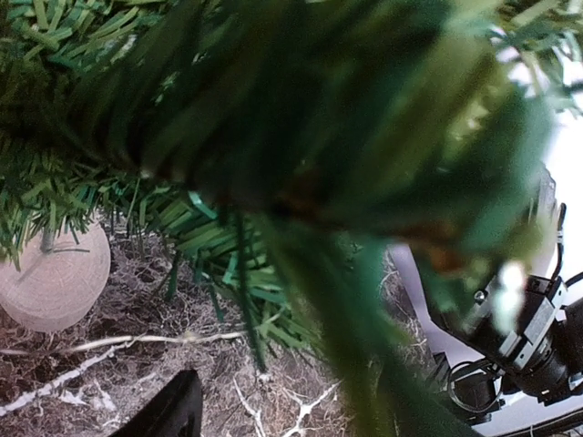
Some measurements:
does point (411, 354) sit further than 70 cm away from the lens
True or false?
False.
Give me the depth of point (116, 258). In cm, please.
Around 25.2 cm.
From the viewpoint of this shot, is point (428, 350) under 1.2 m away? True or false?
True.
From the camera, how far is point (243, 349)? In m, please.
Around 0.300 m.
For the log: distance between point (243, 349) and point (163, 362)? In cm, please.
Around 9.0 cm.
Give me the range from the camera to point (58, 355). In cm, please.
Around 17.6 cm.
